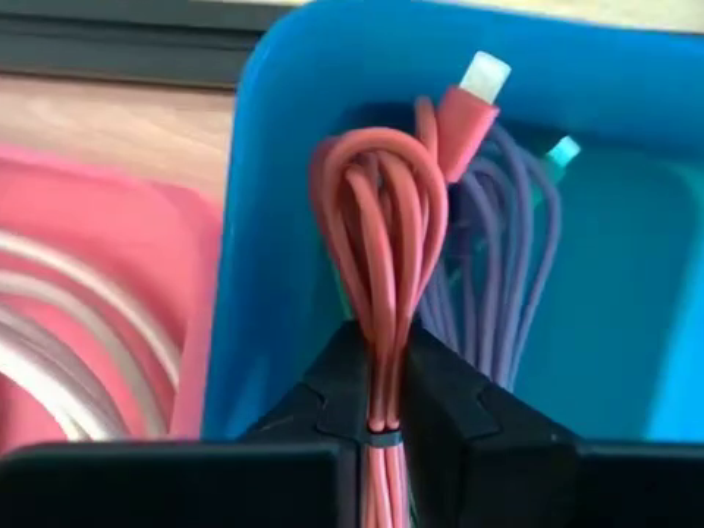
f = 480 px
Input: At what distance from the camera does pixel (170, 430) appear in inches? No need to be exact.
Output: 6
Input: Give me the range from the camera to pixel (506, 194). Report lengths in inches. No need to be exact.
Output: 5
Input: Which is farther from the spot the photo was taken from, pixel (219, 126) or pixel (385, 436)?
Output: pixel (219, 126)
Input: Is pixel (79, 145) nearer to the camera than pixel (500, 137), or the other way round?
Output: pixel (500, 137)
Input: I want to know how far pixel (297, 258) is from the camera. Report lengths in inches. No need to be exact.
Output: 5
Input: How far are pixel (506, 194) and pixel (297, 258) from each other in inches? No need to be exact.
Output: 2
